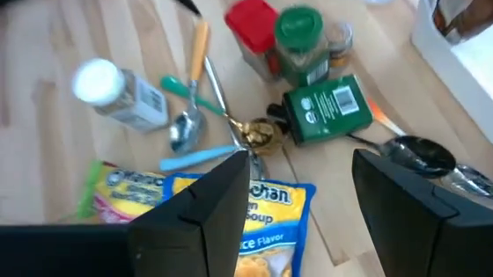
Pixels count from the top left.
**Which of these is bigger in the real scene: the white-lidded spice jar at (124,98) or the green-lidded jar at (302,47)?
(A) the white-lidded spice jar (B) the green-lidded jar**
(A) the white-lidded spice jar

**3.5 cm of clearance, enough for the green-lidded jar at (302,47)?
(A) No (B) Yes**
(A) No

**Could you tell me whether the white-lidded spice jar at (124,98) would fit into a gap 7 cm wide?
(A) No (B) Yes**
(B) Yes

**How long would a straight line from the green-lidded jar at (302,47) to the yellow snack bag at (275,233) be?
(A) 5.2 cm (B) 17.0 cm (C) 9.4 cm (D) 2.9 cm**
(B) 17.0 cm

